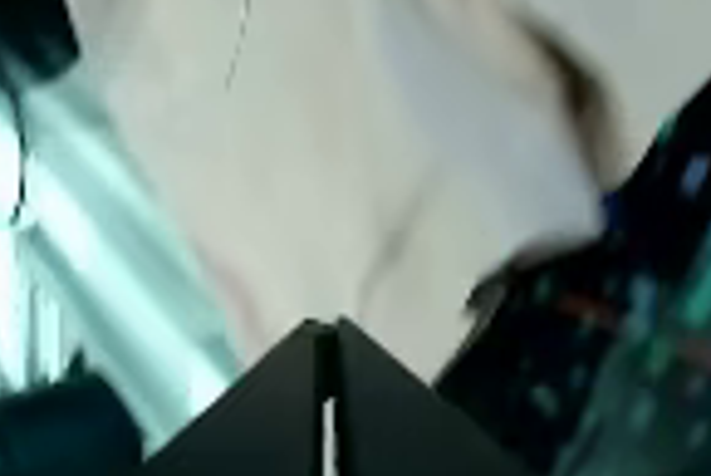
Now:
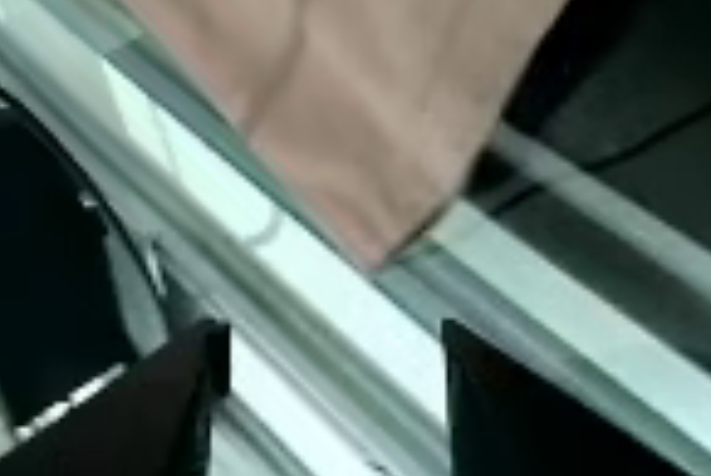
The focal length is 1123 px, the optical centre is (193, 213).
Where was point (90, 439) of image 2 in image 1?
on the gripper
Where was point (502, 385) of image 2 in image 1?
on the gripper
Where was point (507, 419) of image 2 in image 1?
on the gripper
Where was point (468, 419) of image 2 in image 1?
on the gripper
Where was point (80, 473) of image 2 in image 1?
on the gripper
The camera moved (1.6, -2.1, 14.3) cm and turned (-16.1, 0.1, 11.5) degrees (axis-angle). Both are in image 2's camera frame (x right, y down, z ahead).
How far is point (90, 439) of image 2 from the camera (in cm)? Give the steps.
Same point in image 1: it moves with the camera, so can't triangulate
Estimated depth ~ 12.3 cm
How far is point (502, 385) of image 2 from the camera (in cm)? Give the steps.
Same point in image 1: it moves with the camera, so can't triangulate
Estimated depth ~ 13.8 cm
